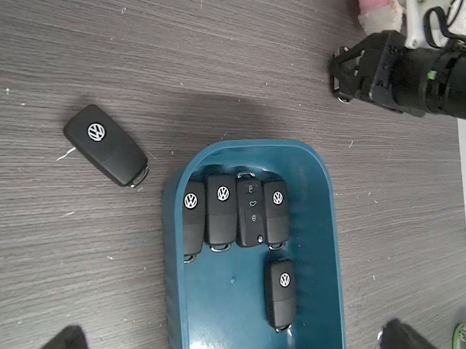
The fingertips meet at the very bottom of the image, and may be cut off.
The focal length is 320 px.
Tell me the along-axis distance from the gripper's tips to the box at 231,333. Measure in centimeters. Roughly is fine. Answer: 14 centimeters
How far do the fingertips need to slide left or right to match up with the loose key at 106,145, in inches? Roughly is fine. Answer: left by 4 inches
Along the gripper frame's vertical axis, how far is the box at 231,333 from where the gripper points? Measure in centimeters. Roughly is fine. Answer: down by 19 centimeters
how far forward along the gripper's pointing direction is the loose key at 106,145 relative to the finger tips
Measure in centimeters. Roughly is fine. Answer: 17 centimeters
